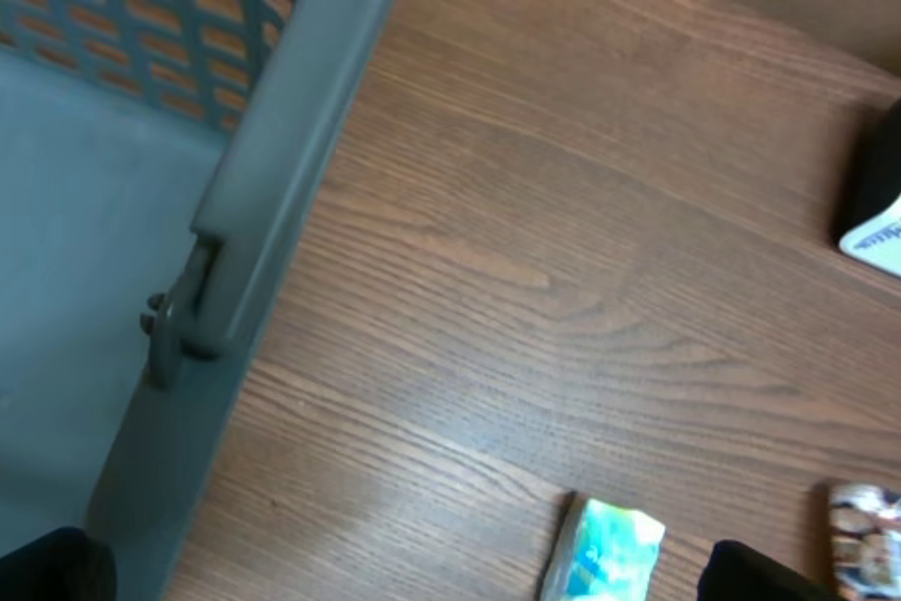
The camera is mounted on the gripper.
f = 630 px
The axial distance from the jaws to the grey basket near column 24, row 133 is 326 mm.
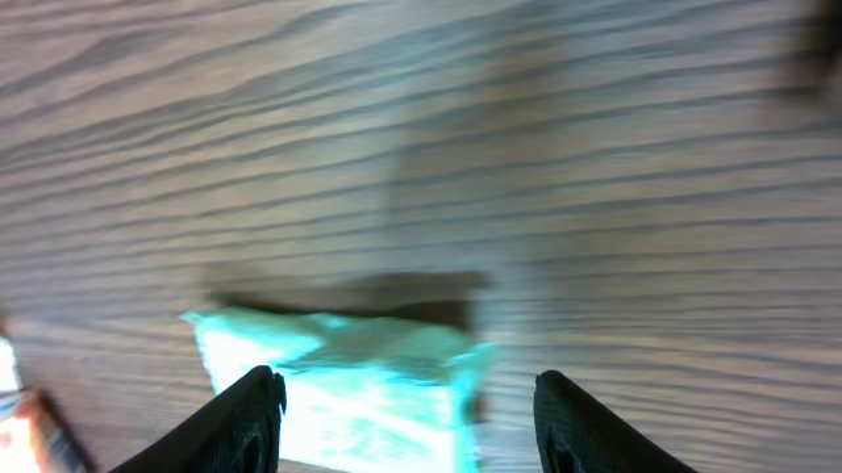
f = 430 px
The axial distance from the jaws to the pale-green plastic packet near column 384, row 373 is 41 mm.
